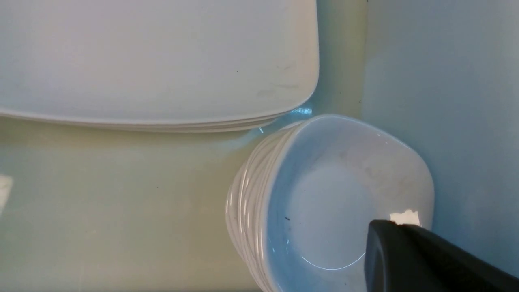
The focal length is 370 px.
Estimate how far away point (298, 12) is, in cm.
28.0
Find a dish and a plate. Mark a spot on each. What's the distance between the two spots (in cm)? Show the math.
Dish: at (324, 195), depth ≈ 25.2 cm
Plate: at (154, 60), depth ≈ 24.8 cm
Difference across the image ≈ 14.8 cm
Depth difference = 25.2 - 24.8 = 0.4 cm
Straight-line distance = √(difference across the image² + depth difference²) = √(14.8² + 0.4²) = 14.8 cm
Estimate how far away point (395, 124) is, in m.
0.318
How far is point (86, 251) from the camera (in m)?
0.247
